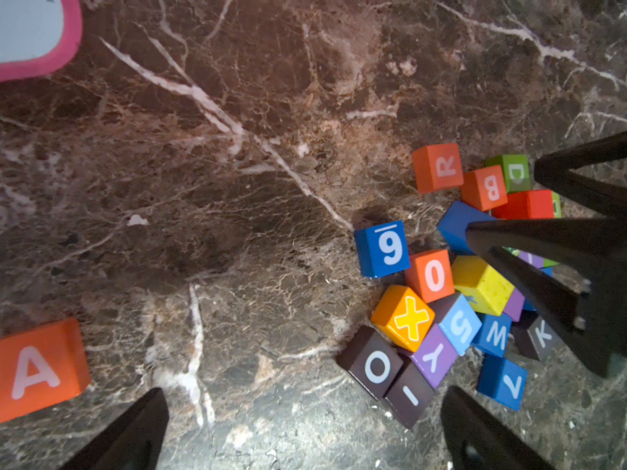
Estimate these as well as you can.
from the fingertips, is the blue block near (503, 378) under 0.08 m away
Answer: nope
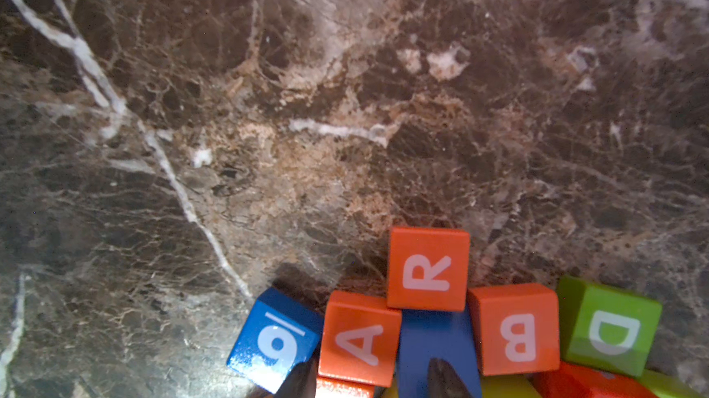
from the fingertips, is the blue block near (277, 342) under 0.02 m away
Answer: nope
